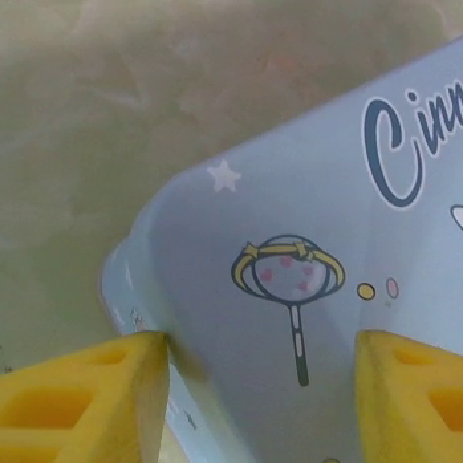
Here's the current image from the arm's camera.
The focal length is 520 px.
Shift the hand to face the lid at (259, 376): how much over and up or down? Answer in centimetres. Right: 0.0 cm, down: 0.8 cm
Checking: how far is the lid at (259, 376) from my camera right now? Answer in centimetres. 9.5 cm
